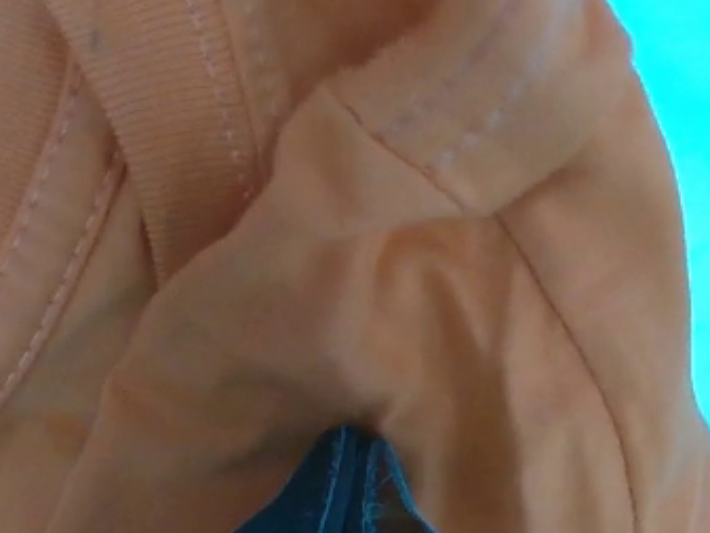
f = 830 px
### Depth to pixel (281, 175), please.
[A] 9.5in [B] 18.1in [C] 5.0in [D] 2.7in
[C] 5.0in

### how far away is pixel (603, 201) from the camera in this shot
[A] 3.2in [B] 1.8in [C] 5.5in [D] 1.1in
[C] 5.5in

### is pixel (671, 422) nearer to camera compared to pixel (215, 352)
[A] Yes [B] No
[B] No

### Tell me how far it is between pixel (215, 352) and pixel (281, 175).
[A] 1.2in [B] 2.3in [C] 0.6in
[A] 1.2in

